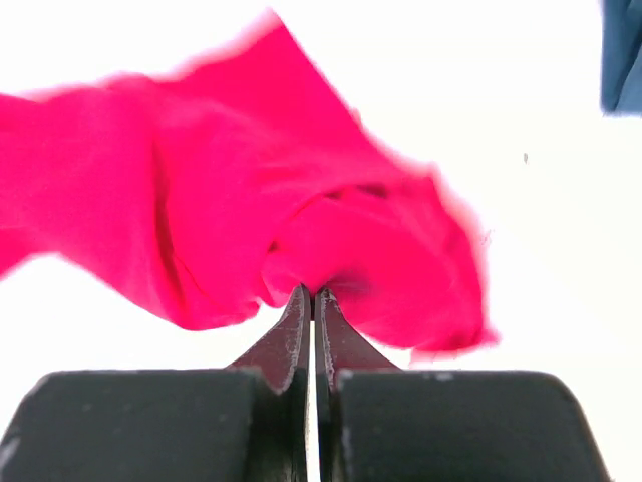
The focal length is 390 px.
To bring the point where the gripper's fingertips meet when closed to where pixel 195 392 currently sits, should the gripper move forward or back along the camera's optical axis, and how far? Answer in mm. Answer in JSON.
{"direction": "back", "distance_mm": 116}

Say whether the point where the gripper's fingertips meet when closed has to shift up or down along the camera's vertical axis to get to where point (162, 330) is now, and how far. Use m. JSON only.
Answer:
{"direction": "down", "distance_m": 0.044}

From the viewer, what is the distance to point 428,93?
0.286 metres

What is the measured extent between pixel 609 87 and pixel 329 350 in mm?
313

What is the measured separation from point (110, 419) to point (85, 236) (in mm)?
244

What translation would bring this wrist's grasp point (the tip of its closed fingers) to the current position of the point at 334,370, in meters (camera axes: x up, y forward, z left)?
(-0.004, -0.074, -0.005)

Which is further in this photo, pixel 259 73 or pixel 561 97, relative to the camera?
pixel 561 97

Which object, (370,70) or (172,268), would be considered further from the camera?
(370,70)

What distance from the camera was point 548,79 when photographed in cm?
28.7

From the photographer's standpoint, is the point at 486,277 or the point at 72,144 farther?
the point at 486,277

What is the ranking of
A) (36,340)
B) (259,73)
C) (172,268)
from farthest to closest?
1. (36,340)
2. (259,73)
3. (172,268)

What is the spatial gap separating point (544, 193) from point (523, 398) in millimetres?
301

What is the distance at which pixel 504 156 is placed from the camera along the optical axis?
0.288 meters

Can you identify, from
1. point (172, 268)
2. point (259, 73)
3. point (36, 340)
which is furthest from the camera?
point (36, 340)

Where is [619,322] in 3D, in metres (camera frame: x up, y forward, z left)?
(-0.061, 0.291, -0.225)

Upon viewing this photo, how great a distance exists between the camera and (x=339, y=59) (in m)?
0.285

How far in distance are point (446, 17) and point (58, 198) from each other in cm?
29.3

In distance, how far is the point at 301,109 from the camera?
250 millimetres

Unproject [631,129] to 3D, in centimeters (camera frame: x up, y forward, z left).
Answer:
(8.4, 28.9, -23.3)

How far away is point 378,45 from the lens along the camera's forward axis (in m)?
0.285

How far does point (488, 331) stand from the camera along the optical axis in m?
0.290

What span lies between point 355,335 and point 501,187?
0.778 ft

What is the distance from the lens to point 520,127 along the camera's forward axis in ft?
0.944

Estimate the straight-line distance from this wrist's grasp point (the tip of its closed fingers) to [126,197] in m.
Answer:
0.147

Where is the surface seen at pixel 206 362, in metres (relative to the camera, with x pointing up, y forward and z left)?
(-0.088, 0.286, 0.083)

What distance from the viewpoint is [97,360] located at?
28.5cm

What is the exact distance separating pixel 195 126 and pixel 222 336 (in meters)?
0.148
